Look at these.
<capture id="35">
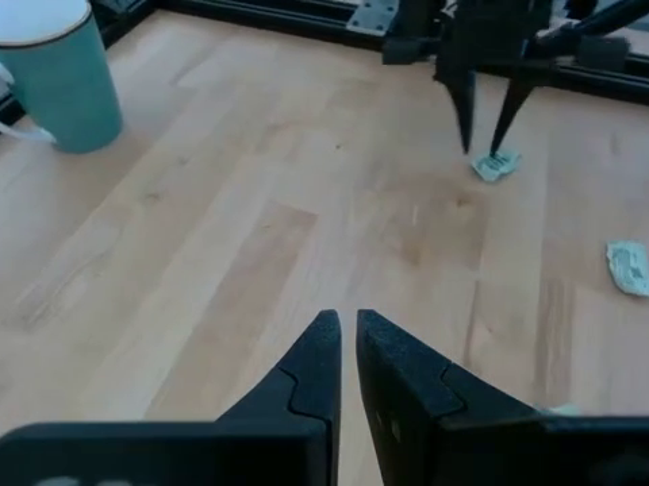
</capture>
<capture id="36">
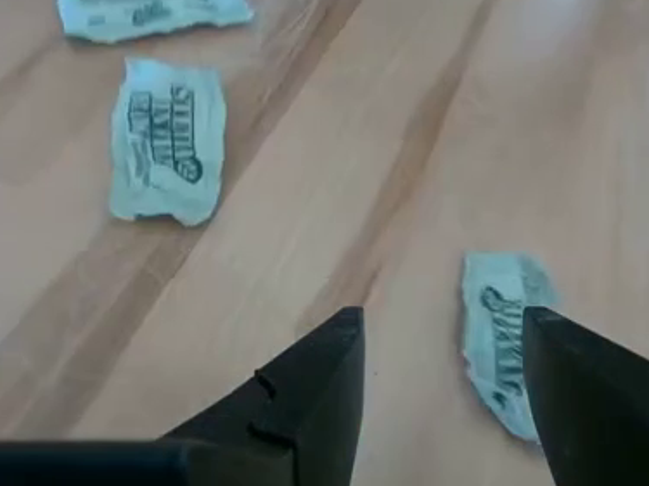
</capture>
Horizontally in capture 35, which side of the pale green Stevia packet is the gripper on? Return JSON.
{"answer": "left"}
